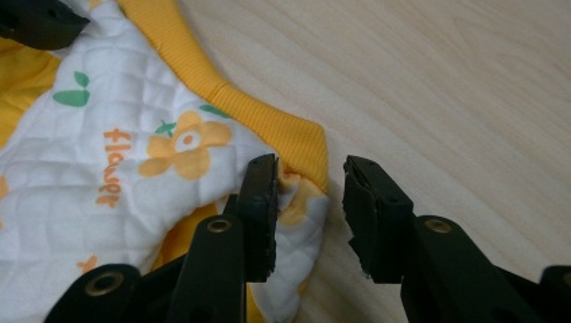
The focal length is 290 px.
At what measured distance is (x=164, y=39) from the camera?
0.394 ft

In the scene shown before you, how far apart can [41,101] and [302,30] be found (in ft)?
0.371

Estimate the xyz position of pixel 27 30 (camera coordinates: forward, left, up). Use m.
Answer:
(0.101, 0.089, 0.045)

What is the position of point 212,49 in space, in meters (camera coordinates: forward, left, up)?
(0.140, 0.035, 0.054)

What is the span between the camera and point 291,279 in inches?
3.87

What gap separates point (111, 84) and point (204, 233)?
7.3cm

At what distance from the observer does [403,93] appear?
0.135m

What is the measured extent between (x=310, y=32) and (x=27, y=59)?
0.397 ft

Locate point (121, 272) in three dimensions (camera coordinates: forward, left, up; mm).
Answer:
(57, 32, -22)

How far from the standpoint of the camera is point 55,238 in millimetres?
85

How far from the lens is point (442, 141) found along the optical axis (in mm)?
129

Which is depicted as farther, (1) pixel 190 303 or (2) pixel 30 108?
(2) pixel 30 108

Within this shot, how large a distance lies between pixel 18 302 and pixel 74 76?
75 millimetres

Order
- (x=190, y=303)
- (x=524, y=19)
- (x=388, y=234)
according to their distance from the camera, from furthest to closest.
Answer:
(x=524, y=19), (x=388, y=234), (x=190, y=303)

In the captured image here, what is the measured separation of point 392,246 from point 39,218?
3.99 inches

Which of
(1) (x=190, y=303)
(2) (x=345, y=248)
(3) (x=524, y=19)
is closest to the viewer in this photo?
(1) (x=190, y=303)

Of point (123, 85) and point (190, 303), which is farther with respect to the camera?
point (123, 85)

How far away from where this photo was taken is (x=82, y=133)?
100 millimetres

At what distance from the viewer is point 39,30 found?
0.335 ft

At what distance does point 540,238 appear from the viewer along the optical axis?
118mm

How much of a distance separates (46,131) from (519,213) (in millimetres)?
186

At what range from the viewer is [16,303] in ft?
0.273

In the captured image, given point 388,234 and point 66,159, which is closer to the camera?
point 388,234
